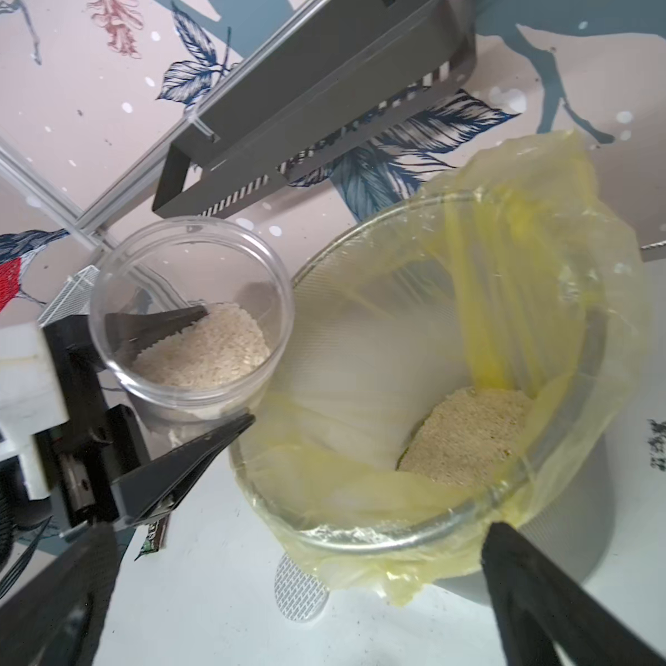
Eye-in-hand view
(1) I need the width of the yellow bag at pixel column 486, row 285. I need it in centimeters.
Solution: 23.9
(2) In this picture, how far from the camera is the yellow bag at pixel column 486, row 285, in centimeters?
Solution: 32.0
